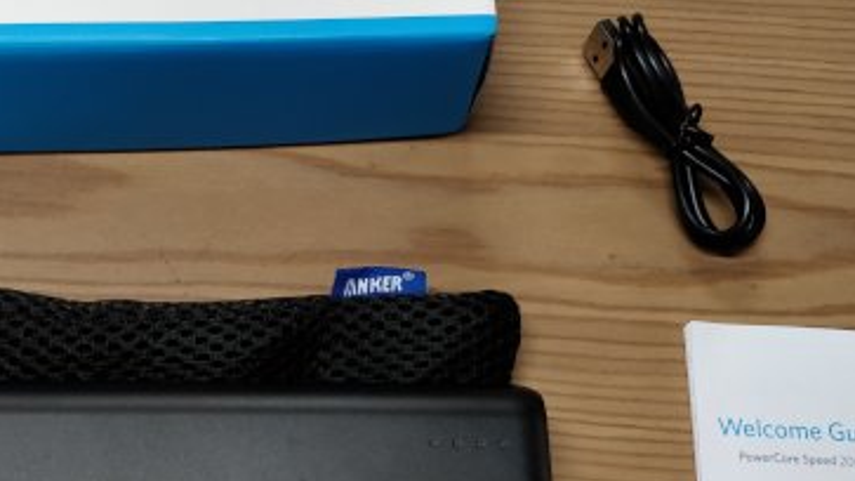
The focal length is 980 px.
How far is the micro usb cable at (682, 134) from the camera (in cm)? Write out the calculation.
Edges: (595, 23), (745, 251)
Actual span ≈ 7.4 cm
Span in the image = √((745 − 595)² + (251 − 23)²) = 273 px
Distance from the camera = focal length × actual span ÷ span in the image = 980 × 7.4 ÷ 273 = 26.6 cm
